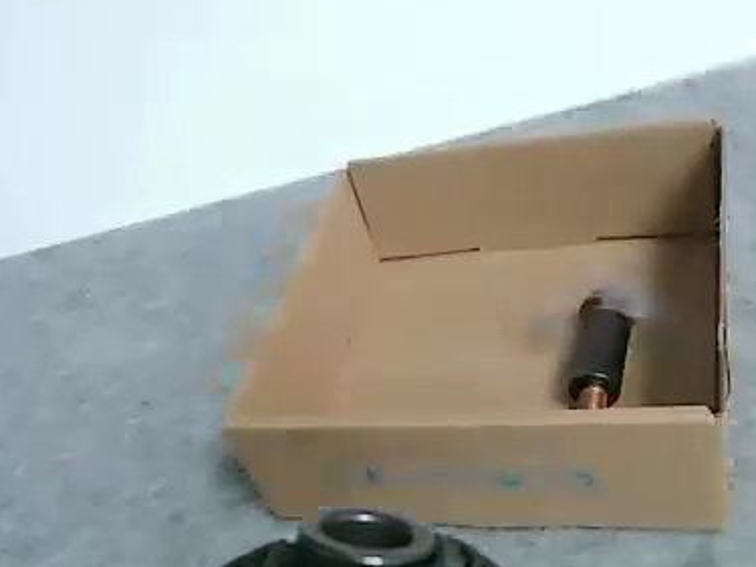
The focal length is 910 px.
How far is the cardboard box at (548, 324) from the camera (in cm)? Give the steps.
Actual span ≈ 16.5 cm
Opposite edges: (271, 324), (724, 324)
Apparent span = 724 − 271 = 453 px
Depth = focal length × actual span / apparent span = 910 × 16.5 / 453 = 33.1 cm
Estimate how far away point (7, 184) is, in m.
0.51
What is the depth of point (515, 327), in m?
0.36
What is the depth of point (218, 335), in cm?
42.2
